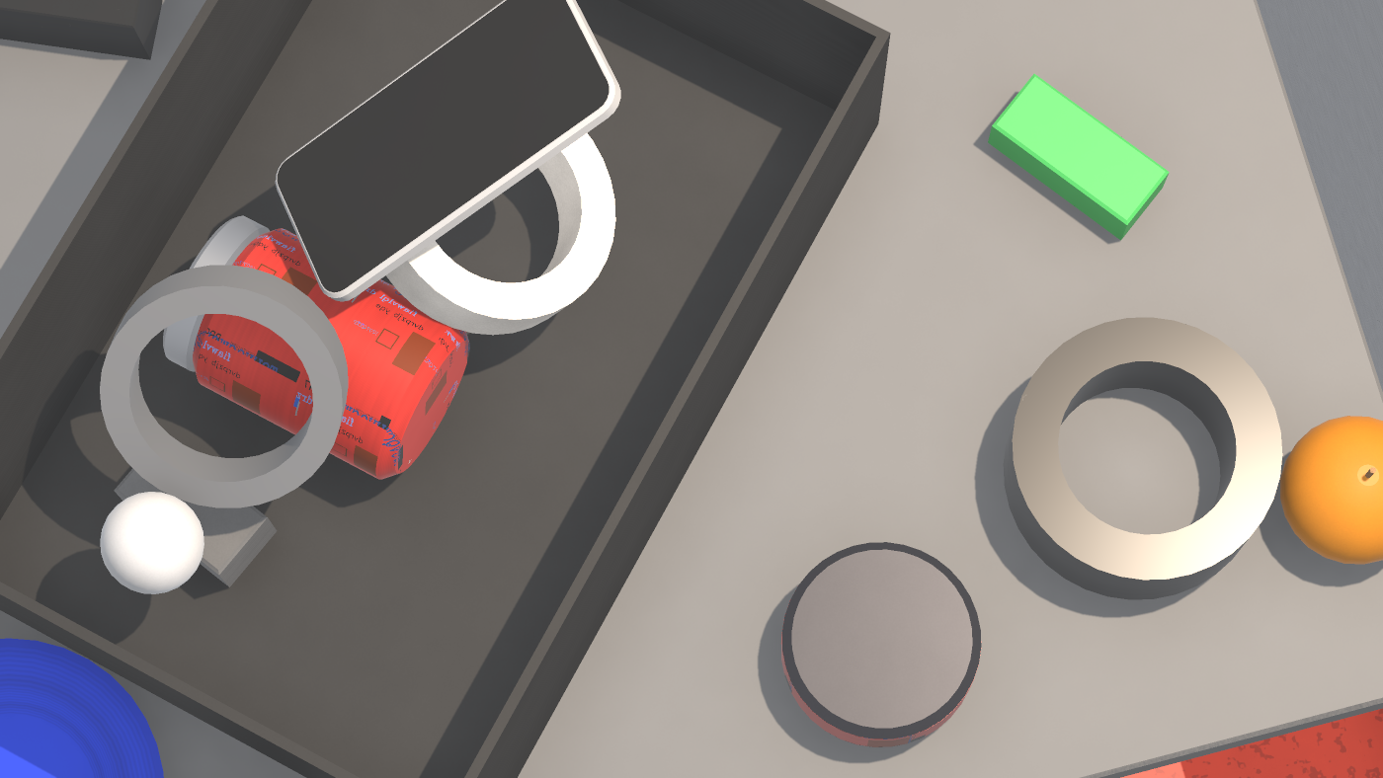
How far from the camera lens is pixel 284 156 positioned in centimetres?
148.0

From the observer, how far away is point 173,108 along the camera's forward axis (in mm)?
1388

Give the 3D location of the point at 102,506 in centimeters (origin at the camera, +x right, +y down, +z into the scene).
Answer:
(-26.0, 5.2, 144.2)

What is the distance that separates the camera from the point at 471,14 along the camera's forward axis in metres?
1.495

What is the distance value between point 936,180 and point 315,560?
326 millimetres

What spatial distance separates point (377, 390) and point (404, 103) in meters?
0.121

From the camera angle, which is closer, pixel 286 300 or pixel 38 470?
pixel 286 300

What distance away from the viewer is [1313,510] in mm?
1388

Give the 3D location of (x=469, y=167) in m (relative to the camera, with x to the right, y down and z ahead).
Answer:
(-0.091, -0.091, 1.343)

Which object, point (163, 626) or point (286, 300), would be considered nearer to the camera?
point (286, 300)

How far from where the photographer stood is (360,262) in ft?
4.447

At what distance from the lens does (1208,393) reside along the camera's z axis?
1.409 m

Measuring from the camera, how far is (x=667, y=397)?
1.451m

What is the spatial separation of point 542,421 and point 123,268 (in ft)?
0.640

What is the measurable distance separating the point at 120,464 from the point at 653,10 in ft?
1.031

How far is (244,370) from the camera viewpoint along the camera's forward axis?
4.559ft

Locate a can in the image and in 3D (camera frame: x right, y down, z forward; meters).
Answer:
(880,644), at (0.080, 0.109, 1.391)
